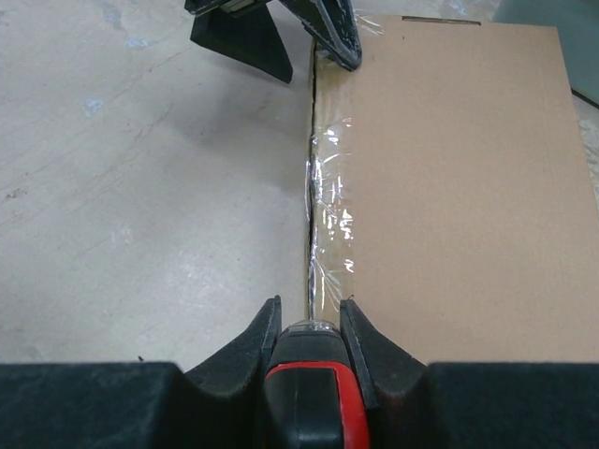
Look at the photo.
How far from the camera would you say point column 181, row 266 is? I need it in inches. 11.4 in
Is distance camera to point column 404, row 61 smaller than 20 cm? no
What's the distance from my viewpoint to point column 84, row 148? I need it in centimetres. 31.7 cm
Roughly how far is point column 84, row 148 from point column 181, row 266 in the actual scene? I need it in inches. 4.8 in
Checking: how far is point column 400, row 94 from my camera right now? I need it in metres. 0.273 m
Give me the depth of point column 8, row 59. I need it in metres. 0.340 m
